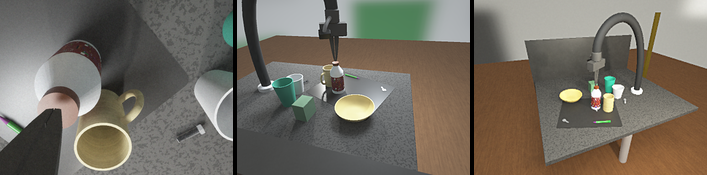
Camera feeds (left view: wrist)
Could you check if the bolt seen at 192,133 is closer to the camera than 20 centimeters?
No
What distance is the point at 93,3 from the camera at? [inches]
10.3
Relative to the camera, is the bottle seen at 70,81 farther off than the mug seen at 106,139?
No
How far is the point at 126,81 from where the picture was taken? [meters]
0.305
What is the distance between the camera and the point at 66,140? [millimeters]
335
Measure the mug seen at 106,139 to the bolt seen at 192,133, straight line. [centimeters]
14.8
